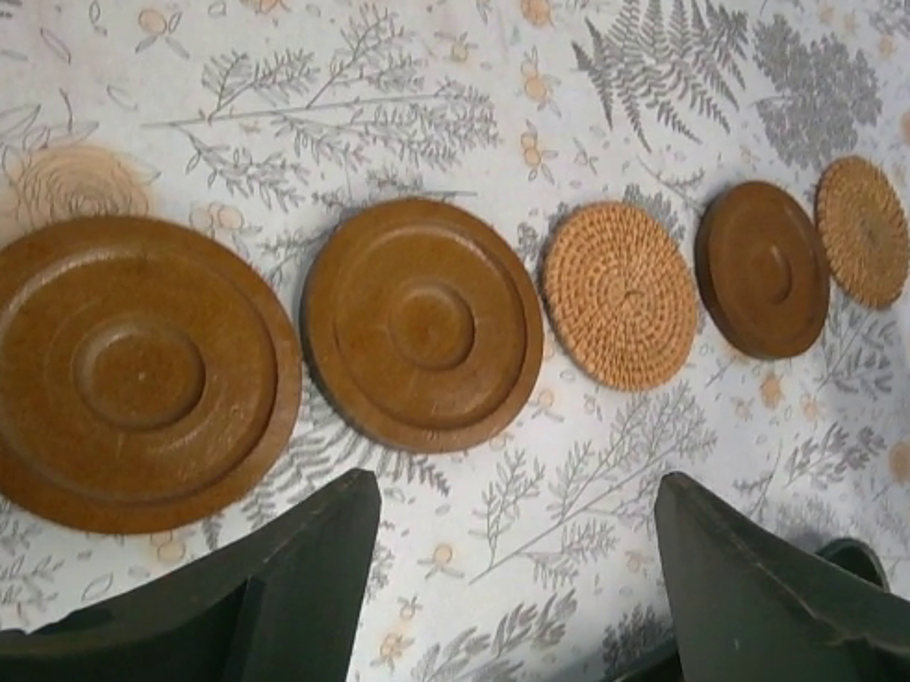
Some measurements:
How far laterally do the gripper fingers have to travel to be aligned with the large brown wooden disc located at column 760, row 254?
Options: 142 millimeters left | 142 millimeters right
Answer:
142 millimeters right
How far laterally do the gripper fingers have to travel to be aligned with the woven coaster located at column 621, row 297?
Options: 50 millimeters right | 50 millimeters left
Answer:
50 millimeters right
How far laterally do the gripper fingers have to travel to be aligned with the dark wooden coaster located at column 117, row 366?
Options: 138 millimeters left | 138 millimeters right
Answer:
138 millimeters left
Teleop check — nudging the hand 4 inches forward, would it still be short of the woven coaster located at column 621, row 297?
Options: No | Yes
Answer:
Yes
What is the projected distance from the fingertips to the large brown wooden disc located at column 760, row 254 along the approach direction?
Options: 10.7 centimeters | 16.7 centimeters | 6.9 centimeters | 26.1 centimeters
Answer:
26.1 centimeters
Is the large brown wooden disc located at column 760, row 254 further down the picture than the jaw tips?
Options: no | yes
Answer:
no
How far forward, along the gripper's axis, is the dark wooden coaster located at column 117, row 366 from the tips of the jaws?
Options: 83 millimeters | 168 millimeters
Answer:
83 millimeters
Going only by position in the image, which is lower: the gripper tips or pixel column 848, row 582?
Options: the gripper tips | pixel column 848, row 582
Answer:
pixel column 848, row 582
